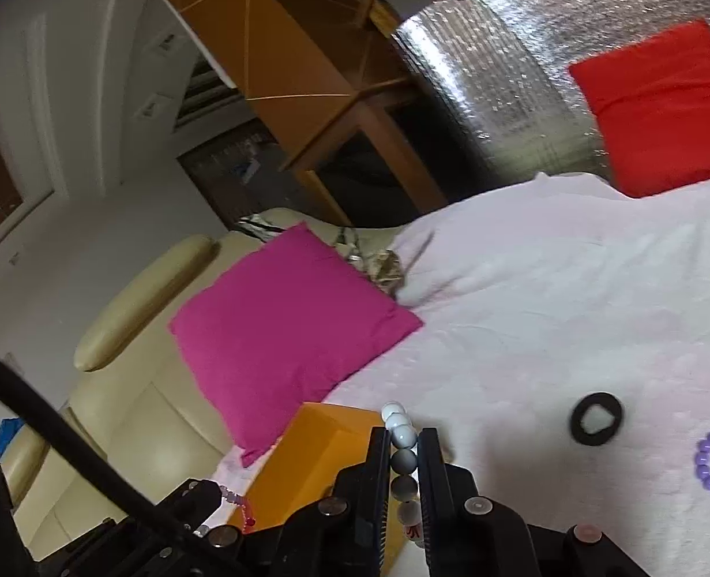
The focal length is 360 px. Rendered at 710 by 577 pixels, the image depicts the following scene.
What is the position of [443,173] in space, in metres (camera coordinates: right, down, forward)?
(0.240, -0.329, 0.947)

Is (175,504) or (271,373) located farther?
(271,373)

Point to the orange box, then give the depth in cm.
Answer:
[313, 446], 40.4 cm

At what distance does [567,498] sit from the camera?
0.573 ft

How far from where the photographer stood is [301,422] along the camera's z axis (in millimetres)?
404

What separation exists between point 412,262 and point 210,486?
56.1cm

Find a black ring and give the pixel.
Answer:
(597, 418)

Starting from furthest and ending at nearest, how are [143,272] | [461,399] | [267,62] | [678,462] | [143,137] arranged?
1. [143,137]
2. [267,62]
3. [143,272]
4. [461,399]
5. [678,462]

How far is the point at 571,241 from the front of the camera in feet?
1.485

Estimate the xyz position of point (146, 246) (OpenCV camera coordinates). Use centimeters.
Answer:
(-256.7, -60.2, 382.0)

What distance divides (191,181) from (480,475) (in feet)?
16.101

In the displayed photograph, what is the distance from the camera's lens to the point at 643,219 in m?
0.379

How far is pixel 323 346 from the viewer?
1.835 ft

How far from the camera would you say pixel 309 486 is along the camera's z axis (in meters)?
0.374

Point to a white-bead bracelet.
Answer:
[401,434]

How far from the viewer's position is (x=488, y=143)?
3.010 ft

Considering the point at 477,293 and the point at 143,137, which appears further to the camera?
the point at 143,137

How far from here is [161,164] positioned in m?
4.055

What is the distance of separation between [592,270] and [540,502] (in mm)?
307

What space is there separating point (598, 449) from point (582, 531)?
0.633 feet
